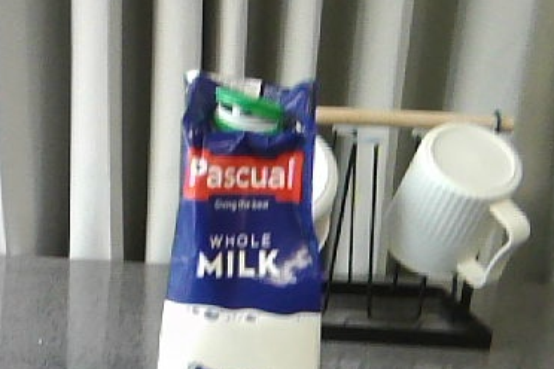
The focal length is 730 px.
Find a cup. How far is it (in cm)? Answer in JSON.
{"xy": [450, 201], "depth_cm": 52.7}
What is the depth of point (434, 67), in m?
0.76
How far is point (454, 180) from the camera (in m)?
0.52
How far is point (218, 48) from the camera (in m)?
0.72
